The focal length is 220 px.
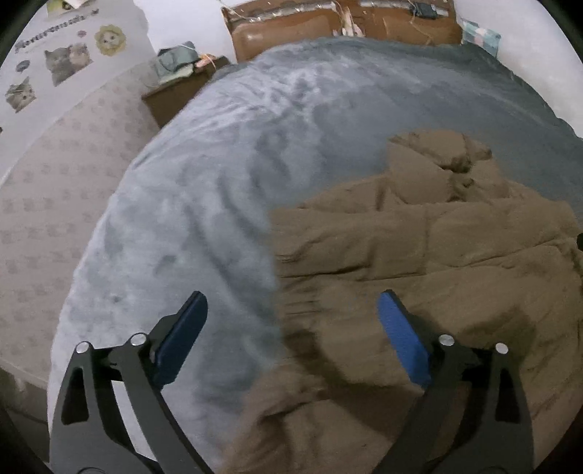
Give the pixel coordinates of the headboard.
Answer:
(328,26)

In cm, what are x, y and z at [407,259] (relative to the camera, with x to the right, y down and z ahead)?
(11.2, 2.4, 19.9)

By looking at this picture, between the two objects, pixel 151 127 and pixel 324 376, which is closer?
pixel 324 376

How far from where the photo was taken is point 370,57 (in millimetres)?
812

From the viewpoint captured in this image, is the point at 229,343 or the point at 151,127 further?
the point at 151,127

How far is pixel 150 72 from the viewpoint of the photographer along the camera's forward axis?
48.82 inches

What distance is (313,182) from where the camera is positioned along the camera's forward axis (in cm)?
33.3

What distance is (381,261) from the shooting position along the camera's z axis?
205 millimetres

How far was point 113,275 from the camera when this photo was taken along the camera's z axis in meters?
0.310

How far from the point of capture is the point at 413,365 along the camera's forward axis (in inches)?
2.71

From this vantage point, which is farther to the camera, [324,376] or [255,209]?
[255,209]

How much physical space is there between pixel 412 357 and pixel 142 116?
195.5 centimetres

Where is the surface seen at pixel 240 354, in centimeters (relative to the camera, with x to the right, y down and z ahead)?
(-5.4, 12.3, 20.5)

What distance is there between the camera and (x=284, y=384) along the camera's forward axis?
165 millimetres

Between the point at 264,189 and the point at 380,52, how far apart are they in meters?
1.155

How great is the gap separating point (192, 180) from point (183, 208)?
0.077m

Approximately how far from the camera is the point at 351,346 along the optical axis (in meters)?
0.173

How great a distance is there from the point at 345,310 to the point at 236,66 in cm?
153.3
